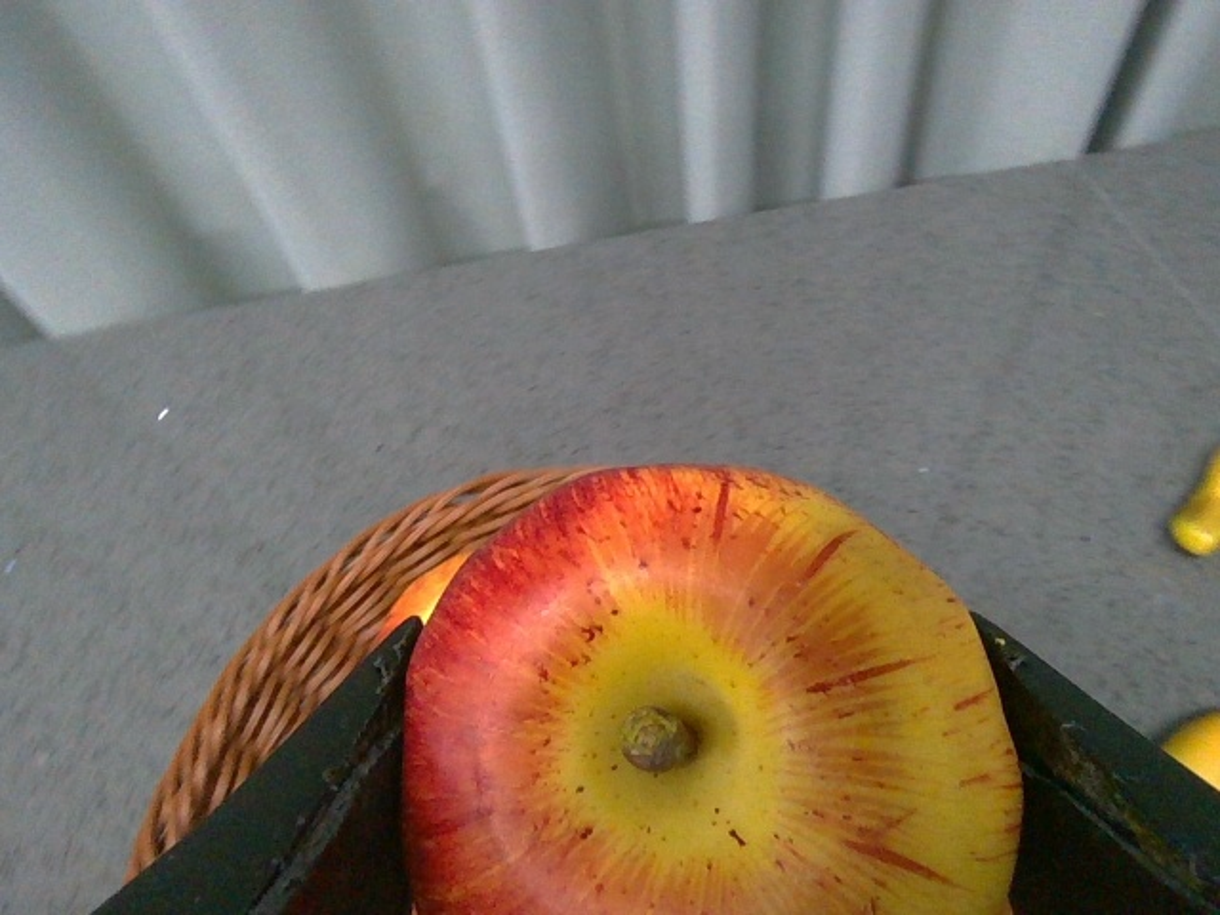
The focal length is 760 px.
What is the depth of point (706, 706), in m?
0.075
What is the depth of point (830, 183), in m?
0.466
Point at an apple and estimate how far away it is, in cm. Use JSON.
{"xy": [706, 708], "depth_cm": 7.5}
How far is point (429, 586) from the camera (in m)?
0.235
